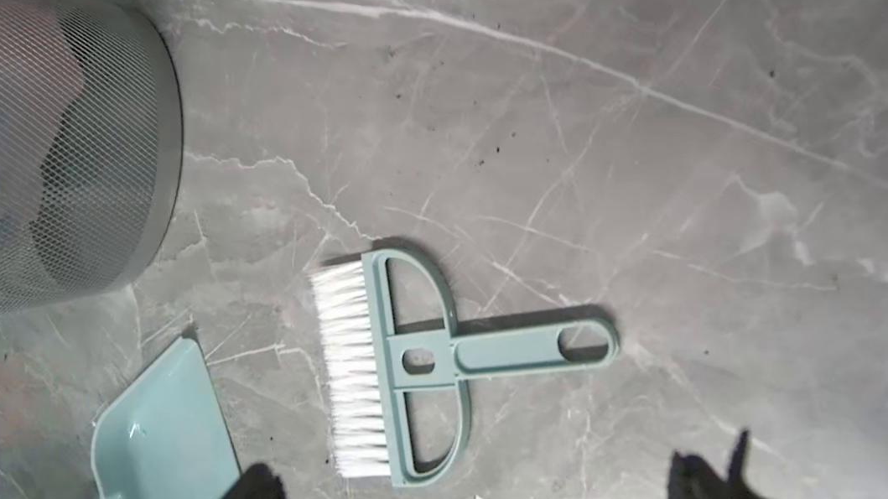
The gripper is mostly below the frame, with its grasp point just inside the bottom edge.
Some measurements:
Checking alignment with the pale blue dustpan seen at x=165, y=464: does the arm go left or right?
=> left
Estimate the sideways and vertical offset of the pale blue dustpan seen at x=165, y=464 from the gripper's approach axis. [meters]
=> Go 0.201 meters to the left and 0.256 meters down.
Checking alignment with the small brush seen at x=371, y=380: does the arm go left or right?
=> left
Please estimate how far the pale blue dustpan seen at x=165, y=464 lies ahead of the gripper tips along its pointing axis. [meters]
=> 0.201 meters.
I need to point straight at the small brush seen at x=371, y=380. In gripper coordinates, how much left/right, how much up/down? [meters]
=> In the gripper frame, pointing the fingers straight at the small brush seen at x=371, y=380 calls for a shift of 0.044 meters to the left and 0.137 meters down.
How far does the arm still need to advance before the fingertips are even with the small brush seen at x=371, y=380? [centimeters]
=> Something like 15.5 centimeters.
